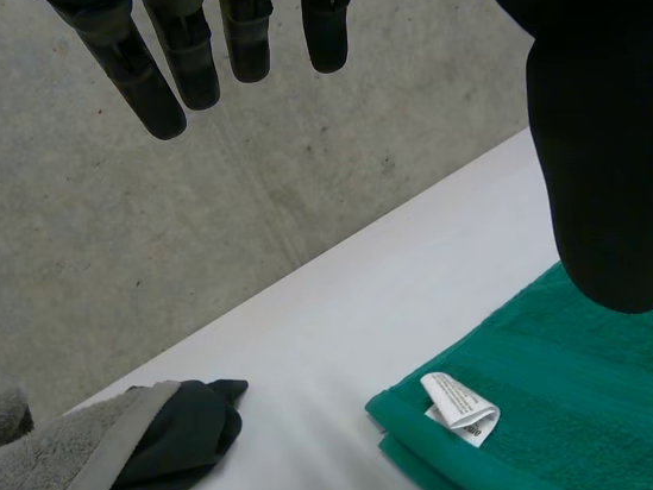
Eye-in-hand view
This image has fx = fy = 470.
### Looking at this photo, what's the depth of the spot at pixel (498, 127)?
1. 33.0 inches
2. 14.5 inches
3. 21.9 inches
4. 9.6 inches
1.

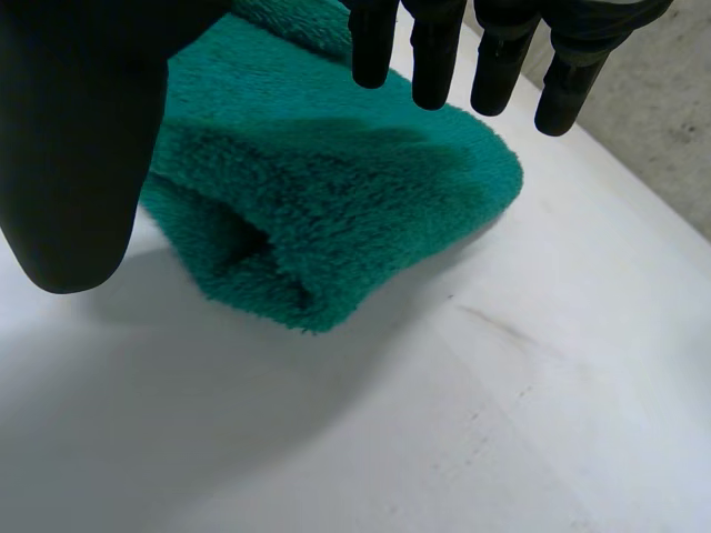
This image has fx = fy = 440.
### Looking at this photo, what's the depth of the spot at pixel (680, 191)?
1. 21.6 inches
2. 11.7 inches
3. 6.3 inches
1.

